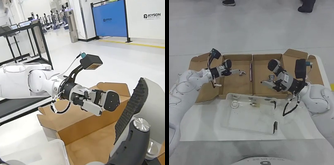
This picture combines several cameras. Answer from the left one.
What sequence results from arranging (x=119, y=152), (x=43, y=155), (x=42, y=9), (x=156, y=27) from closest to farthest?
(x=119, y=152) < (x=43, y=155) < (x=156, y=27) < (x=42, y=9)

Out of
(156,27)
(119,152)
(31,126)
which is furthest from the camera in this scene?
(156,27)

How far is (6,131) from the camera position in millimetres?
616

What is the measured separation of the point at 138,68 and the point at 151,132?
8.713ft

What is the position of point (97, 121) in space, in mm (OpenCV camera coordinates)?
(47, 142, 537)

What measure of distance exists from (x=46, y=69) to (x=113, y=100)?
0.229m

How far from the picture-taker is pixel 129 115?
0.098 m

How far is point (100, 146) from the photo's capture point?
1.607 ft

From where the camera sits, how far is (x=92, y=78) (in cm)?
259.4

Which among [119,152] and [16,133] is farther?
[16,133]

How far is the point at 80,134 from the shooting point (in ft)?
1.703

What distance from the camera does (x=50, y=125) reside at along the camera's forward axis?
505 mm

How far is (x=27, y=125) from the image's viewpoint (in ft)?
2.052

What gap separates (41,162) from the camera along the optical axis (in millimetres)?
409

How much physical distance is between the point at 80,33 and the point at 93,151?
468.0 centimetres

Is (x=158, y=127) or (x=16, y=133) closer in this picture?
(x=158, y=127)

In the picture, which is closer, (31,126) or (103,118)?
(103,118)

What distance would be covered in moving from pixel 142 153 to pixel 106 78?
2443 mm

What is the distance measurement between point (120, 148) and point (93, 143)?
46.2 centimetres

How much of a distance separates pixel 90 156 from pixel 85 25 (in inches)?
178.25

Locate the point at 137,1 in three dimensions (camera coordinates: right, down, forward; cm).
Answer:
(127.6, -189.0, 355.9)

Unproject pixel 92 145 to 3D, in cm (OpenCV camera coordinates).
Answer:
(2.6, 21.1, 49.4)

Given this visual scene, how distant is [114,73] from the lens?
102.76 inches
